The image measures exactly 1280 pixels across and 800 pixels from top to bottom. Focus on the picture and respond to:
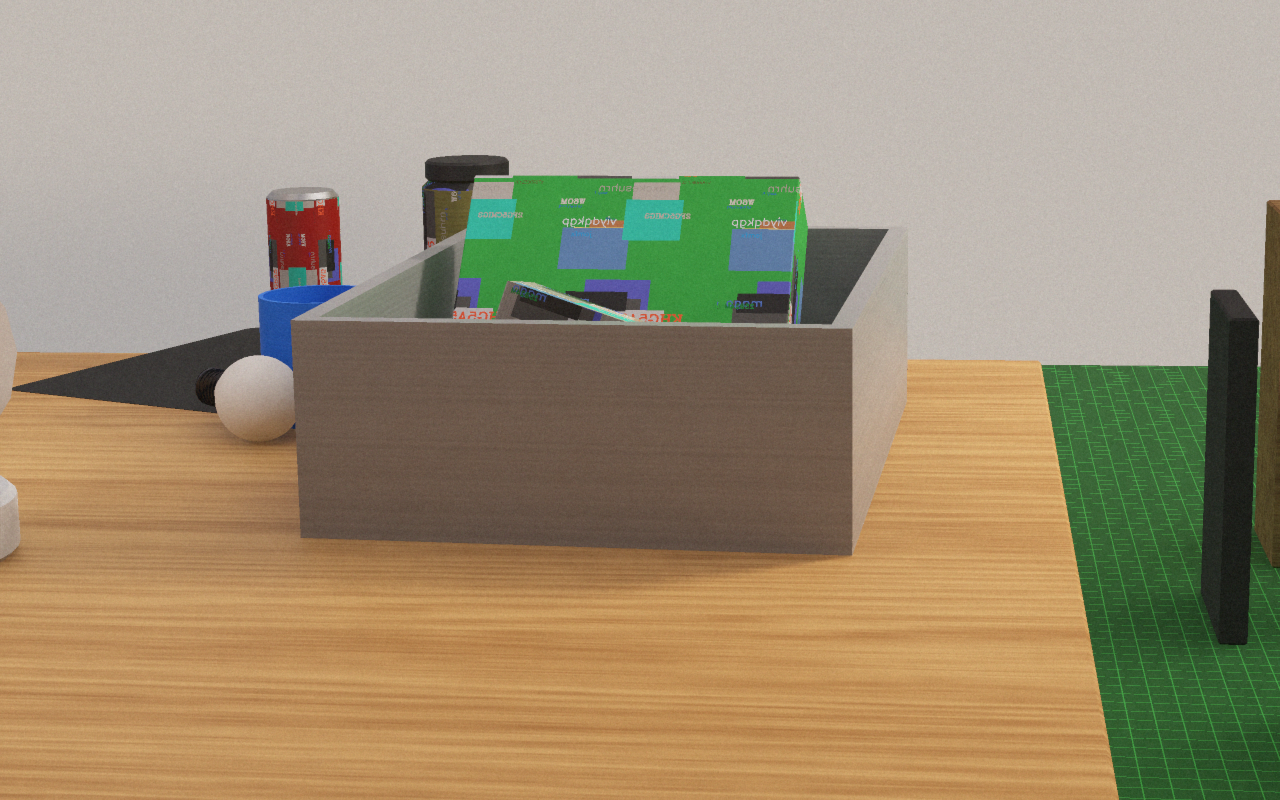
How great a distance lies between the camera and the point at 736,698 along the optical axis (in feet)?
3.327

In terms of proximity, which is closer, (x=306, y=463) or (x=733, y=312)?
(x=306, y=463)

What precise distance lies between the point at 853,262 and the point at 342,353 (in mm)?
454

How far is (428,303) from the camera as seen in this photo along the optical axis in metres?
1.488

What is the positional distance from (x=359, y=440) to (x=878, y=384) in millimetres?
310

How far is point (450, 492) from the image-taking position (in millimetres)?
1267

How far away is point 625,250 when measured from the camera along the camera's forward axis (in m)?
1.450

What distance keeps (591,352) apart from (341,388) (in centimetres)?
13.9

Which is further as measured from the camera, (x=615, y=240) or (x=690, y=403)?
(x=615, y=240)

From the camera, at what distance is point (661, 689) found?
1027 millimetres

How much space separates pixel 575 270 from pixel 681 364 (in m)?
0.236

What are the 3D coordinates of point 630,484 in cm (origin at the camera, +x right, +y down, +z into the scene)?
(-0.5, 4.5, 124.8)

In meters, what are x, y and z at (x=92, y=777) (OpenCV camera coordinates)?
(-0.216, 0.149, 0.933)

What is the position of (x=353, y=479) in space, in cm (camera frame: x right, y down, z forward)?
(-15.4, 4.3, 127.5)

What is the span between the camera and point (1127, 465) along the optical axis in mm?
4978

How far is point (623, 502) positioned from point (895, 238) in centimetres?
37.3

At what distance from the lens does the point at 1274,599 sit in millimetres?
4002

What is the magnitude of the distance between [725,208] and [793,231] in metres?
0.046

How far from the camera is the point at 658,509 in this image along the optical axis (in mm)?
1248

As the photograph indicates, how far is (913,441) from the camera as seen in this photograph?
1498 millimetres
